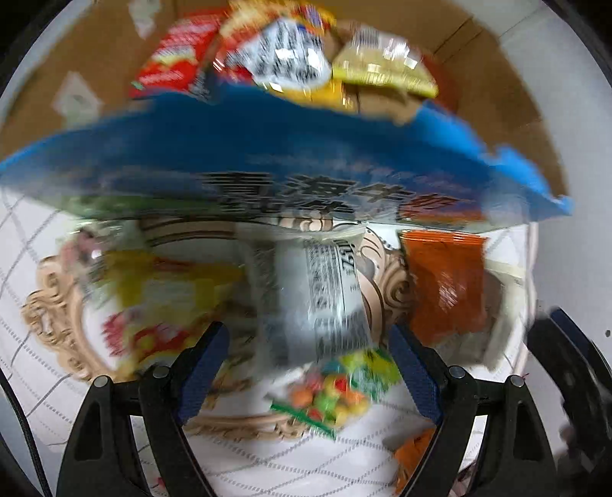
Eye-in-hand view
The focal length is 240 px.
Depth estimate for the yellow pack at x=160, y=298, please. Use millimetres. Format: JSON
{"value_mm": 123}
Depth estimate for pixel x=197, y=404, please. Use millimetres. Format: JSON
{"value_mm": 65}
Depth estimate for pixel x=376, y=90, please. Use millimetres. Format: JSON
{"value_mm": 135}
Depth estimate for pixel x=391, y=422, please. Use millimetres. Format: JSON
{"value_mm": 177}
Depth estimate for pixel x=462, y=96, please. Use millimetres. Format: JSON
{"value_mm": 168}
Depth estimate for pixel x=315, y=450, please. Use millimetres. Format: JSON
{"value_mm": 163}
